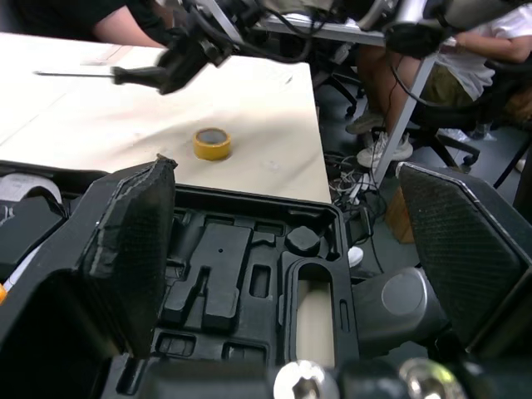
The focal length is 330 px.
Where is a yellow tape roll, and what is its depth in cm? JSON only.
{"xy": [211, 141], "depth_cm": 39.9}
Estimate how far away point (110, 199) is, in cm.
6.6
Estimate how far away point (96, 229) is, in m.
0.059
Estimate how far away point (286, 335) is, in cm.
22.1
